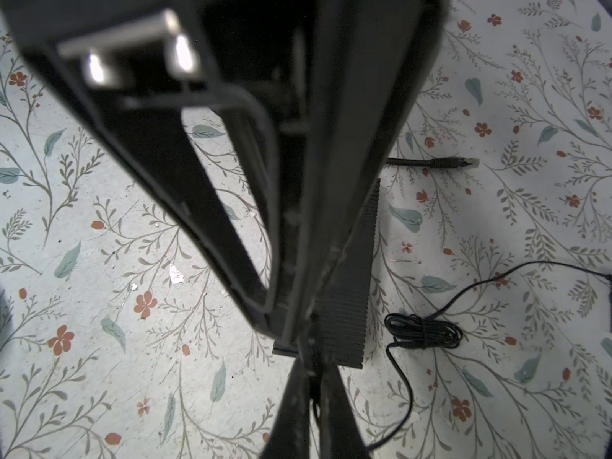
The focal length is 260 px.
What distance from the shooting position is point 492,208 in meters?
0.239

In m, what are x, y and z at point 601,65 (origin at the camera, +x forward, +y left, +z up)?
(0.278, -0.341, 0.177)

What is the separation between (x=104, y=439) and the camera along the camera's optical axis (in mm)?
196

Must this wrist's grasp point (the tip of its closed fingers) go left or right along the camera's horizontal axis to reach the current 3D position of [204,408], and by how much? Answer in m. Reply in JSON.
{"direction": "left", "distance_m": 0.079}

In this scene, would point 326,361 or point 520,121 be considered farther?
point 520,121

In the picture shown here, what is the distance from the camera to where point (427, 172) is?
0.246 metres

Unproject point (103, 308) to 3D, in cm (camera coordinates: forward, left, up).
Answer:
(21.5, 16.2, -5.9)

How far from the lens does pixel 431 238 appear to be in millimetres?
231

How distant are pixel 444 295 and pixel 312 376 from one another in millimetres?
184

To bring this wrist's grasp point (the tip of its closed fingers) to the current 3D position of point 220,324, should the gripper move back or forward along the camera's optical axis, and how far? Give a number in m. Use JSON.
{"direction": "forward", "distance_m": 0.118}

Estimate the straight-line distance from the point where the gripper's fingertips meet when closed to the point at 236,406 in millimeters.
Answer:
142

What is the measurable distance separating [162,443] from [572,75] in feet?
1.693

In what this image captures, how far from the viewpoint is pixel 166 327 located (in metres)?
0.213

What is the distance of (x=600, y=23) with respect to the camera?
0.955 ft

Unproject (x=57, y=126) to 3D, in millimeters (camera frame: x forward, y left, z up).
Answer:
(250, 233, 91)

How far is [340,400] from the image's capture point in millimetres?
73

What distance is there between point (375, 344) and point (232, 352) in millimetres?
115

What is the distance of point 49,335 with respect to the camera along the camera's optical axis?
210 millimetres

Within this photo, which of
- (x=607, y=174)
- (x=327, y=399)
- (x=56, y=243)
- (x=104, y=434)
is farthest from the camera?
(x=607, y=174)

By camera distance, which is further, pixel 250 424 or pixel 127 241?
pixel 127 241

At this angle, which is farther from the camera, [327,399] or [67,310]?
[67,310]

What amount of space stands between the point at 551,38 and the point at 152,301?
1.623ft

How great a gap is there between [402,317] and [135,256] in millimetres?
230

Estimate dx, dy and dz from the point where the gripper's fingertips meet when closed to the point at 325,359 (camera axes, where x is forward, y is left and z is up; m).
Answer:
(-0.007, -0.004, 0.007)

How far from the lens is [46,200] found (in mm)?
234

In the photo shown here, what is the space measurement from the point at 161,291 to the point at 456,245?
0.851 ft

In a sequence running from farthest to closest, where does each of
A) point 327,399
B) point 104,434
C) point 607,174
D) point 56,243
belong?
point 607,174, point 56,243, point 104,434, point 327,399
